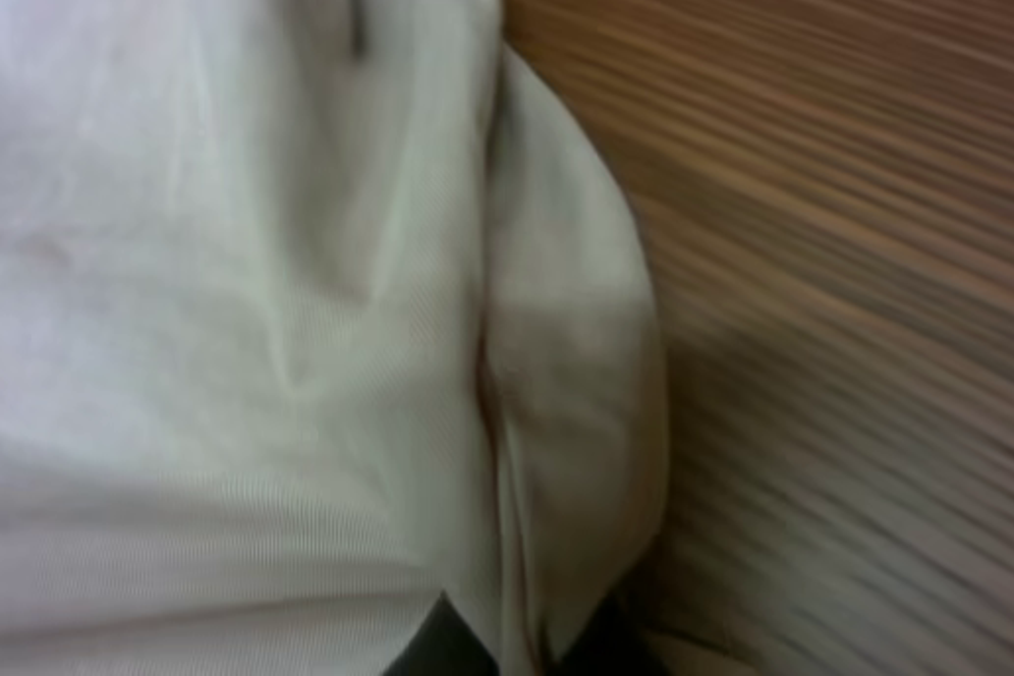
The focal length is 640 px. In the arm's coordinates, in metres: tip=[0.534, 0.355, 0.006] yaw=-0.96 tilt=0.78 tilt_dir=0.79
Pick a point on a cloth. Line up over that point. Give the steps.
Cloth: at (287, 399)
Spot straight below the gripper: (537, 553)
Gap right in the picture ~ -0.043 m
Gap up in the picture ~ 0.025 m
Picture right, in the arm's axes = (cos(yaw), sin(yaw)) = (cos(-0.96), sin(-0.96)) = (0.574, -0.819)
Picture up, in the arm's axes = (-sin(yaw), cos(yaw)) = (0.819, 0.574)
Move = gap right * picture right + gap up * picture up = -0.043 * (0.574, -0.819) + 0.025 * (0.819, 0.574) = (-0.004, 0.050) m
Goal = tip + move = (0.534, 0.355) + (-0.004, 0.050) = (0.530, 0.405) m
Distance to move = sqrt((-0.004)**2 + 0.050**2) = 0.050 m
Lined up before the move (within 0.02 m)? 0.050 >= 0.02, so no
